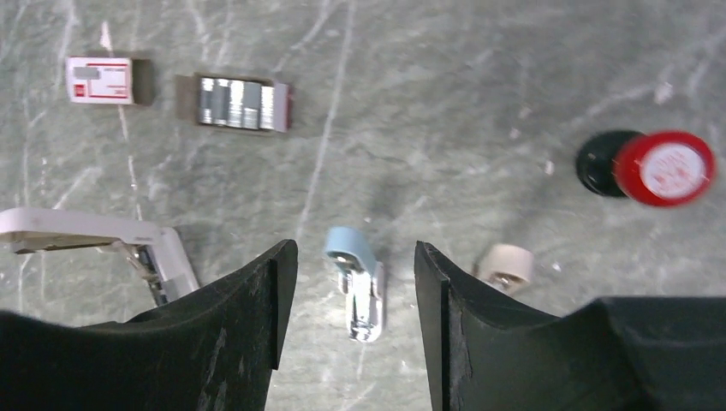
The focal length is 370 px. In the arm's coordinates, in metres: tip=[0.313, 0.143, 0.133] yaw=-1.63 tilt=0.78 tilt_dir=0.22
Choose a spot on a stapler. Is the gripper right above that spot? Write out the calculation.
Stapler: at (36, 229)
Spot straight below the gripper: (407, 207)
Gap right in the image ~ -0.208 m
Gap up in the image ~ -0.006 m
Image right, in the arm's axes = (cos(yaw), sin(yaw)) = (cos(-1.63), sin(-1.63)) = (-0.059, -0.998)
Image up, in the arm's axes = (-sin(yaw), cos(yaw)) = (0.998, -0.059)
Move = gap right * image right + gap up * image up = -0.208 * (-0.059, -0.998) + (-0.006) * (0.998, -0.059) = (0.006, 0.208) m
Target = tip + move = (0.313, 0.143) + (0.006, 0.208) = (0.319, 0.351) m
Length of the move = sqrt(0.006**2 + 0.208**2) = 0.208 m
Lined up (within 0.02 m)? 0.208 >= 0.02, so no
